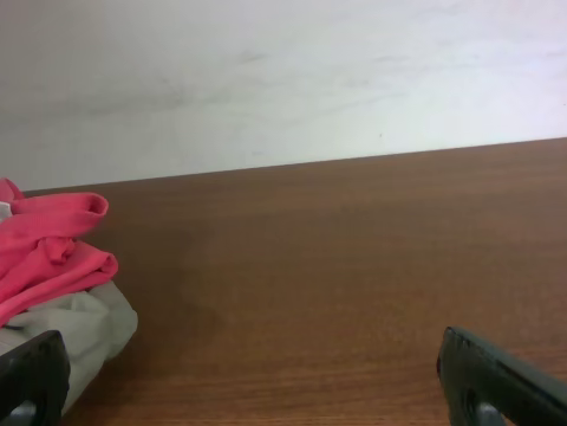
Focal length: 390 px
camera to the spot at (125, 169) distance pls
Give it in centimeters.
Approximately 62.0 cm
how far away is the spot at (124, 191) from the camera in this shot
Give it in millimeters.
Approximately 604 mm
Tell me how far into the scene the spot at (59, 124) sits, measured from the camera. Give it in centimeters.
Approximately 58.0 cm
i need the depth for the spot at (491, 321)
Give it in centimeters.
Approximately 31.7 cm
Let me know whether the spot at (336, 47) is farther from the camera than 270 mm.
Yes
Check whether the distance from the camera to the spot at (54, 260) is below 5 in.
No
